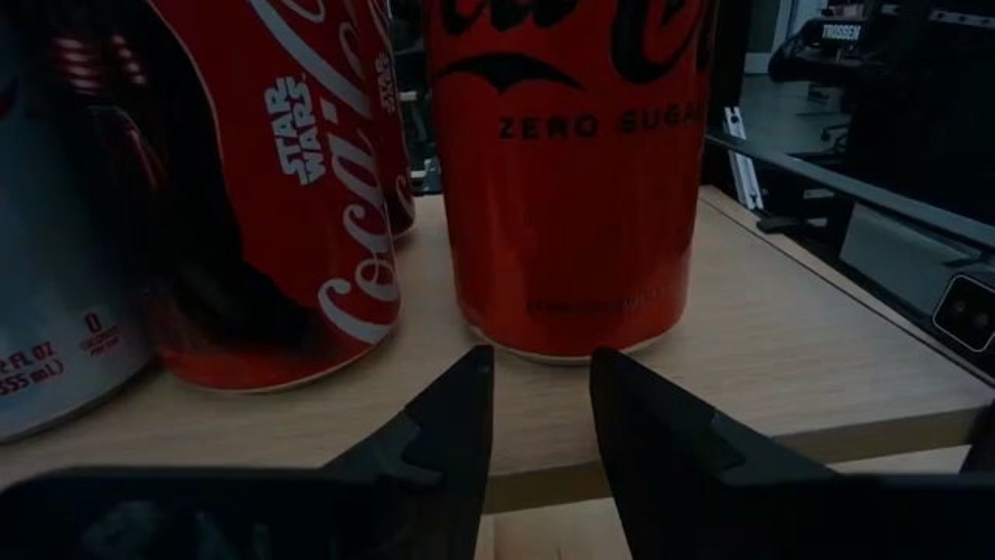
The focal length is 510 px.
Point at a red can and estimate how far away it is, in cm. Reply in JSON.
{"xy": [571, 78], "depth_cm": 9.5}
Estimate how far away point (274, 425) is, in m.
0.12
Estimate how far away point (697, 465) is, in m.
0.06
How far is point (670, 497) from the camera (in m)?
0.07
